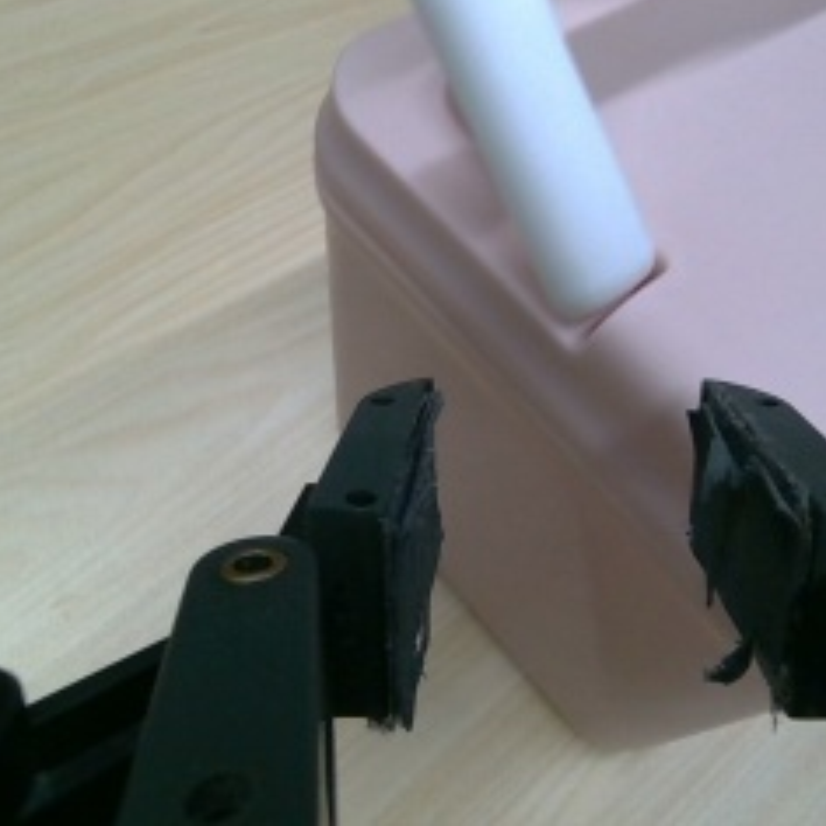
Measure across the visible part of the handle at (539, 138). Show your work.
Physical size ≈ 2.0 cm
Endpoints: (484, 162), (597, 114)
Apparent size = √((597 - 484)² + (162 - 114)²) = 123 px
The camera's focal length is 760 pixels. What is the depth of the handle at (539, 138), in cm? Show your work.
Distance from the camera = focal length · physical size / apparent size = 760 · 2.0 / 123 = 12.4 cm
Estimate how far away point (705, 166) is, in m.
0.148
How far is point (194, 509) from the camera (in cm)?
24.6
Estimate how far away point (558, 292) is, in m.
0.128
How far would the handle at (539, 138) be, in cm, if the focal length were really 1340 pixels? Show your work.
Distance from the camera = focal length · physical size / apparent size = 1340 · 2.0 / 123 = 21.8 cm
